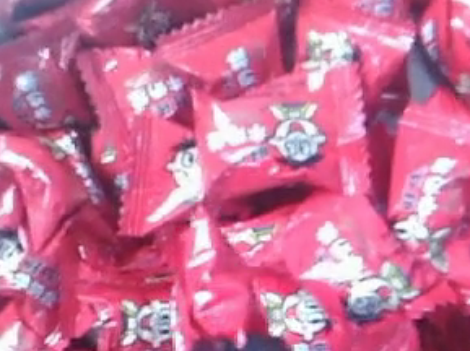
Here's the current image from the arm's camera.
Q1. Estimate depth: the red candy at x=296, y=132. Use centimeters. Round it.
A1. 18 cm

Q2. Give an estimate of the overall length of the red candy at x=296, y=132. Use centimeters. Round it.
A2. 4 cm

